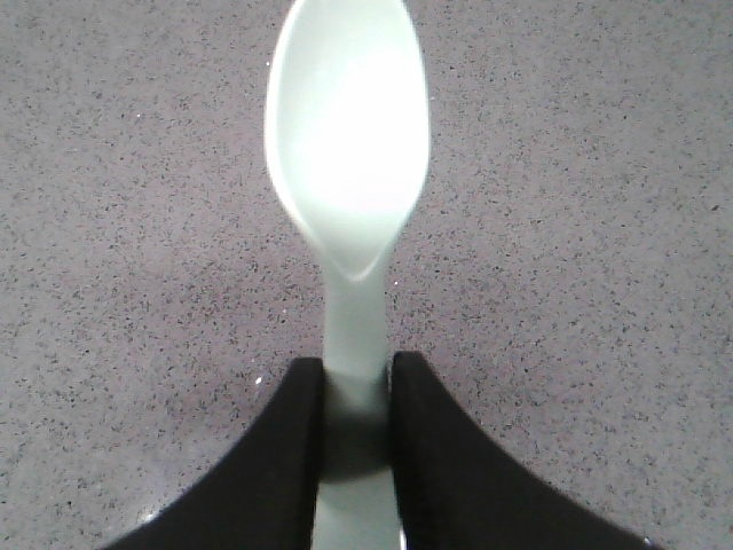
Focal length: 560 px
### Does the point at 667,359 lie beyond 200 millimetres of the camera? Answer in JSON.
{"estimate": true}

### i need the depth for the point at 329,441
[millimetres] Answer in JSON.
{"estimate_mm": 109}

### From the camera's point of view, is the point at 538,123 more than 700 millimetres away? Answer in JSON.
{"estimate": false}

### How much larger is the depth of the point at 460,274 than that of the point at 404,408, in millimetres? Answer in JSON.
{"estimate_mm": 286}

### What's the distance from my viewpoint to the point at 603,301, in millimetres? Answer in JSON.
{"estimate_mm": 380}

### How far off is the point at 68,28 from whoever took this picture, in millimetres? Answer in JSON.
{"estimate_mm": 432}

